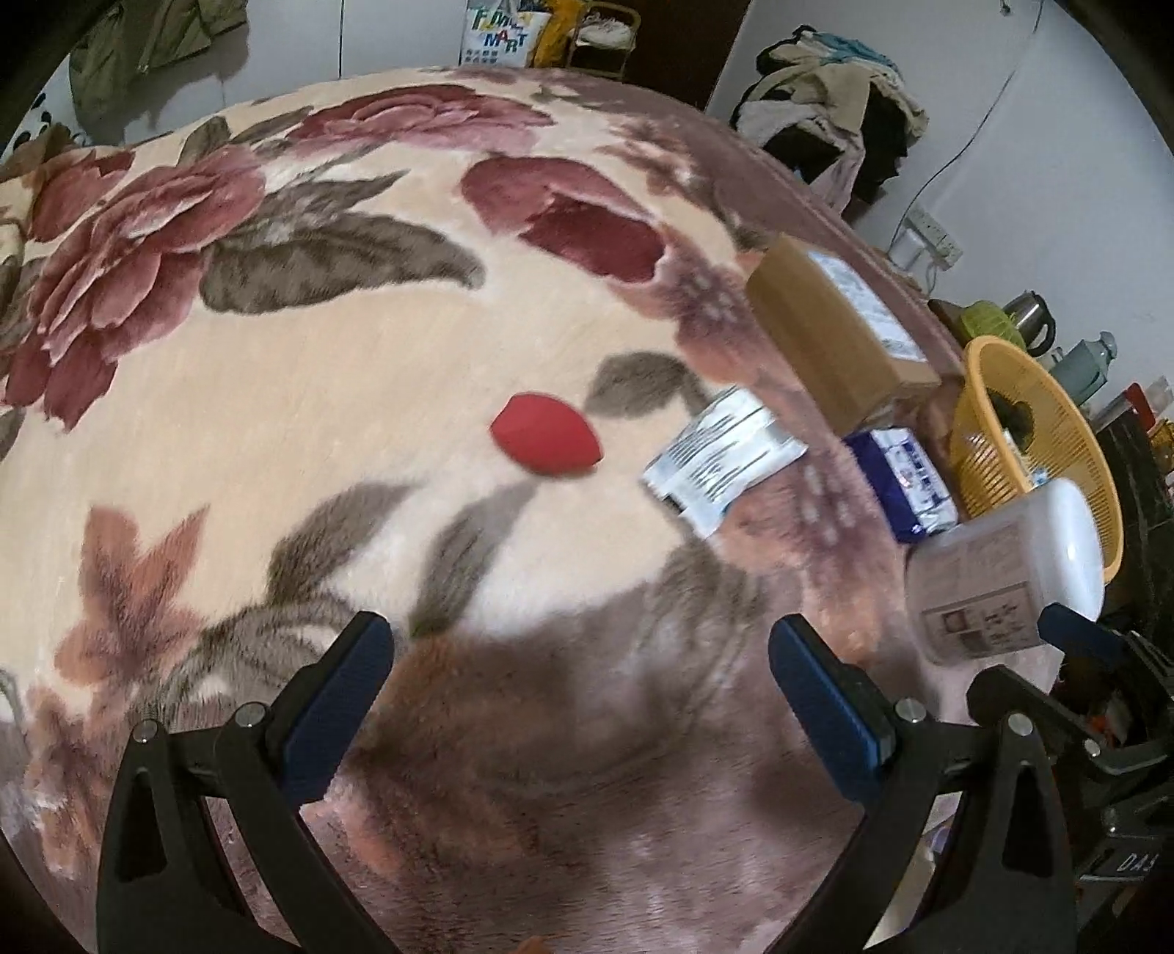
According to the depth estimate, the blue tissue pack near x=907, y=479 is 28 cm from the camera.
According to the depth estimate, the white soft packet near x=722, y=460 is 24 cm from the camera.
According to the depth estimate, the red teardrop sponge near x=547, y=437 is 23 cm from the camera.
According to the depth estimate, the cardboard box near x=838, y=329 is 30 cm from the camera.
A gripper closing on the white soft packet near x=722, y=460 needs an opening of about 5 cm.
